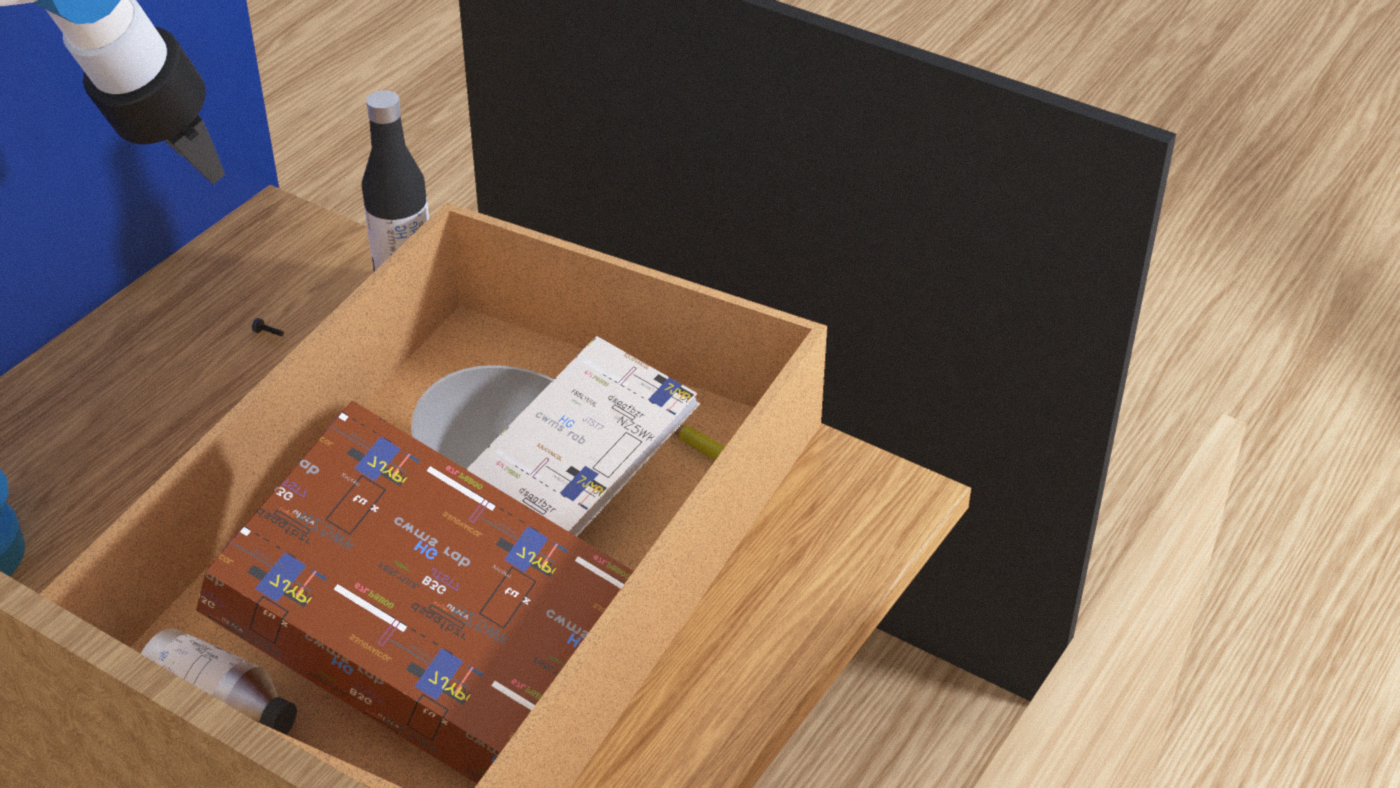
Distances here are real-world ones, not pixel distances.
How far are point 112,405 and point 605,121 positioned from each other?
0.705 m

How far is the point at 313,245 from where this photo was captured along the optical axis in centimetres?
197.7

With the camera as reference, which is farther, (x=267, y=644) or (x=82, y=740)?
(x=267, y=644)

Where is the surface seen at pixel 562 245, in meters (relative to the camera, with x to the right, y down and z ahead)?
(-0.128, -0.138, 1.782)

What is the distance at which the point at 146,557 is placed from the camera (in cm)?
155.0

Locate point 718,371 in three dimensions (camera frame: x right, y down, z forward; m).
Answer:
(0.017, -0.021, 1.782)

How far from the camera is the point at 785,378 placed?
1.644 m

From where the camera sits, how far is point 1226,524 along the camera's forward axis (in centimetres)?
263.5

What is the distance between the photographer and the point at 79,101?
1777mm

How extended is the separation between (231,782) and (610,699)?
48.7 centimetres

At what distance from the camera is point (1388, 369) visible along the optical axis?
2879 millimetres

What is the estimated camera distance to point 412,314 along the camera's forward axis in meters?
1.820

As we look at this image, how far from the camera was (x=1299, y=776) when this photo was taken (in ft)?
7.608

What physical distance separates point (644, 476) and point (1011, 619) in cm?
77.6

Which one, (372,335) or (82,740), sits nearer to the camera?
(82,740)

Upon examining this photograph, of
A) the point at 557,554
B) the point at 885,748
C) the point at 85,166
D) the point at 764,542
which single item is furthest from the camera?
the point at 885,748

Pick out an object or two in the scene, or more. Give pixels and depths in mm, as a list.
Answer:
- bolt (261, 326): 1865 mm
- box (411, 590): 1475 mm

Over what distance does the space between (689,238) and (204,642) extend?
3.055 feet
